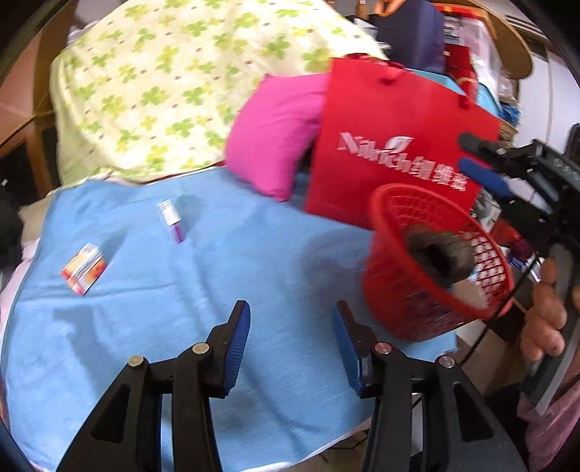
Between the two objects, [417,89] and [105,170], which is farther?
[105,170]

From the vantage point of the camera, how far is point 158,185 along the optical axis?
24.40 inches

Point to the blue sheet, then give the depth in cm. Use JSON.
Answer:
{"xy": [218, 272], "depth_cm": 33.1}

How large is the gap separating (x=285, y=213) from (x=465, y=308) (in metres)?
0.399

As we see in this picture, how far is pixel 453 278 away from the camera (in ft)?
0.491

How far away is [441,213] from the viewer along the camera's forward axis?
31.1cm

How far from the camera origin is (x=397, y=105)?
25.8 centimetres

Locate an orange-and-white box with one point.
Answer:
[84,274]

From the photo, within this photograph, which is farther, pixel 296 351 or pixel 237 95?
pixel 237 95

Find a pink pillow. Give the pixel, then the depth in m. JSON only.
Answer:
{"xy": [276, 134], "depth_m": 0.478}

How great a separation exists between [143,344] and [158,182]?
601mm

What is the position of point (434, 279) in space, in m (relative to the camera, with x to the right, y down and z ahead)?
(0.125, 0.026, 0.161)

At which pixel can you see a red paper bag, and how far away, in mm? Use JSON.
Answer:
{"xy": [392, 145], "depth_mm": 304}

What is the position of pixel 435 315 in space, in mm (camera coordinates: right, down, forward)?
(149, 68, 184)

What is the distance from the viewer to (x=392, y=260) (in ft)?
0.678

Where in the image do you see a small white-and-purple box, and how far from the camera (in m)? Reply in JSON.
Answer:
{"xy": [170, 220], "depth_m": 0.360}

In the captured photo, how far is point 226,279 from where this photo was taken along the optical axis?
32.2 cm

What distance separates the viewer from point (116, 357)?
7.75 inches

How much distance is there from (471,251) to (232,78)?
3.168 feet

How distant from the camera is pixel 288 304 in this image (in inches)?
11.68

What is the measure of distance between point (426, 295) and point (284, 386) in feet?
0.578

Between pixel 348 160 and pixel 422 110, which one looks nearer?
pixel 422 110
